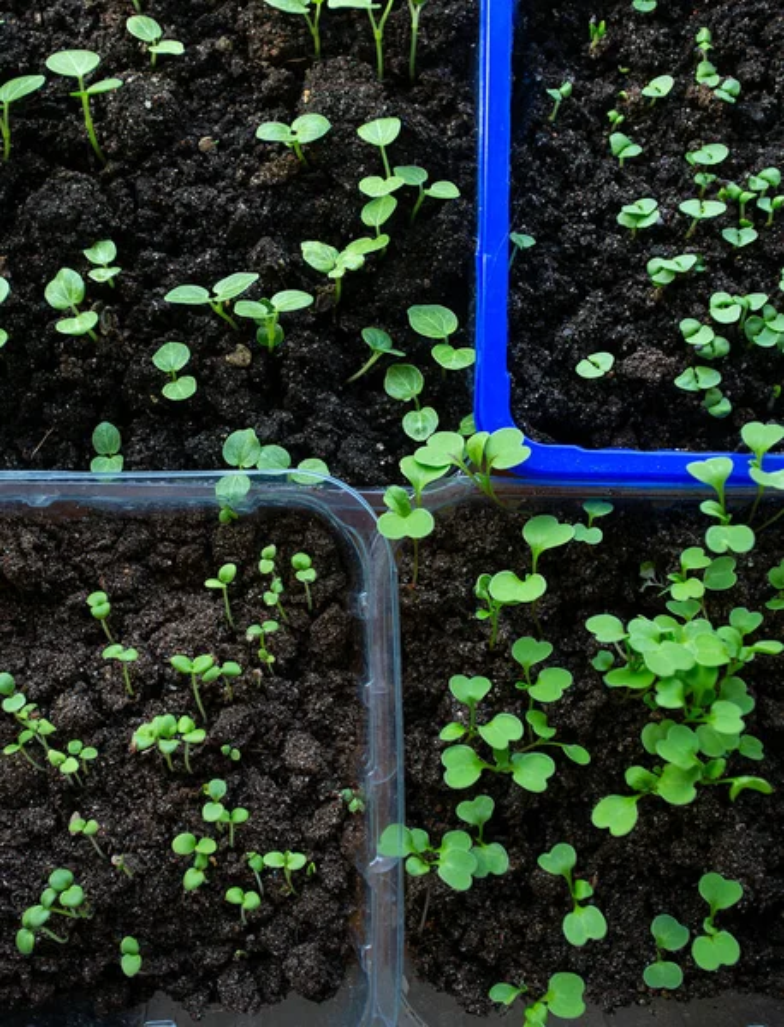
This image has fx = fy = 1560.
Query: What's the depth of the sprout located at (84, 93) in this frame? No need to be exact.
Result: The camera is 37 centimetres from the sprout located at (84, 93).
